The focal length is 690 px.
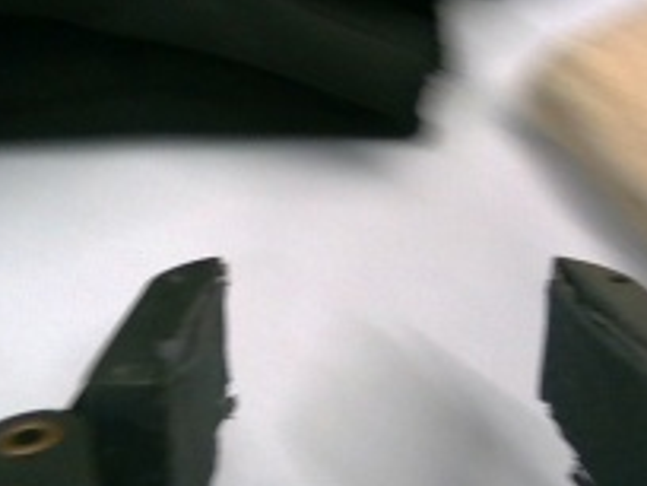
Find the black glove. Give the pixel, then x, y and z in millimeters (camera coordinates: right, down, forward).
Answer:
[52,23], at (-56, -45, 144)

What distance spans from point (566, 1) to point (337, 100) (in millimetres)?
75

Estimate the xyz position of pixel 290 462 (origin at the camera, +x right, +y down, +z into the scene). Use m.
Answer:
(-0.006, 0.040, 0.124)

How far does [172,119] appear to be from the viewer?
163 mm

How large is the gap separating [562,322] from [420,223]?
63mm

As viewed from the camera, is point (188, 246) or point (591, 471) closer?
point (591, 471)

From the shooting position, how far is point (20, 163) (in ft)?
0.538

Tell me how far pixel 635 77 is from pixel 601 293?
0.242 ft

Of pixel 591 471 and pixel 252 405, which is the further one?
pixel 252 405

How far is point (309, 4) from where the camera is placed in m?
0.149

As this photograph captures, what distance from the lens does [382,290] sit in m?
0.142

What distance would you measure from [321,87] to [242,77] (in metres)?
0.019

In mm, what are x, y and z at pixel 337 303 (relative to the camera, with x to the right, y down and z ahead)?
(3, 12, 141)

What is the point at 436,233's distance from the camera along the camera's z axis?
0.488 feet

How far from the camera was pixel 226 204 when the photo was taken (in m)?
0.155

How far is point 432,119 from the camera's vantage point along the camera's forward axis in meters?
0.166

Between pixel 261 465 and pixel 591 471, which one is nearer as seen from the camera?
pixel 591 471

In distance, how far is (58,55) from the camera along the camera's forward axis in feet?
0.494
